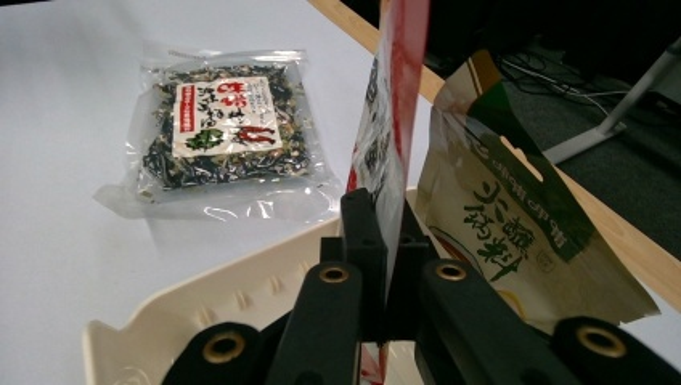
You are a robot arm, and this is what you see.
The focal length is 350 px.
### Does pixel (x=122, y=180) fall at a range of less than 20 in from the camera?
yep

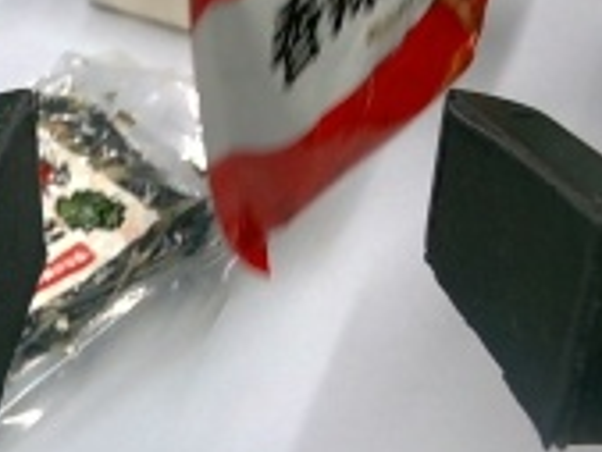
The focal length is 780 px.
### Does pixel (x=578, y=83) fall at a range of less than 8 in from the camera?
nope

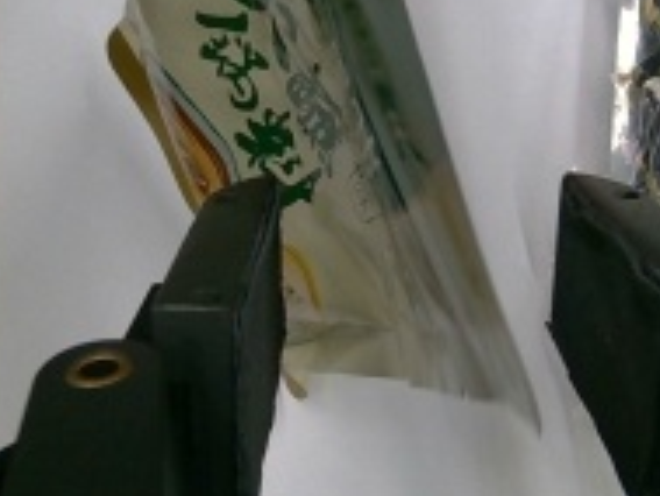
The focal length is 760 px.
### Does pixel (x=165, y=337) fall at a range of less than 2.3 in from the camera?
nope

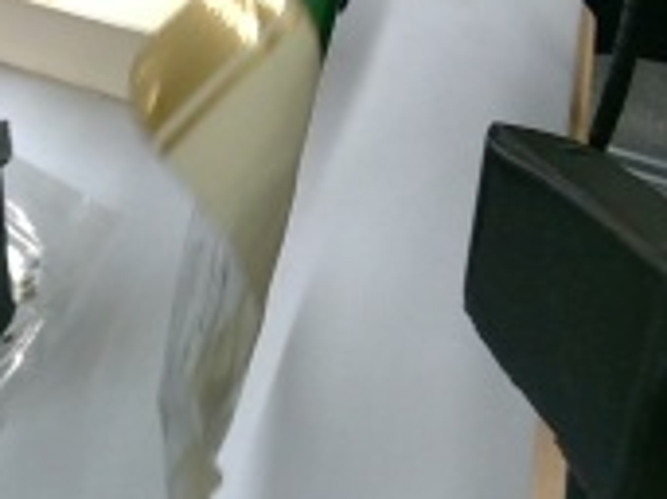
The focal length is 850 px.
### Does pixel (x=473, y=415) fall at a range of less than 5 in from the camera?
nope

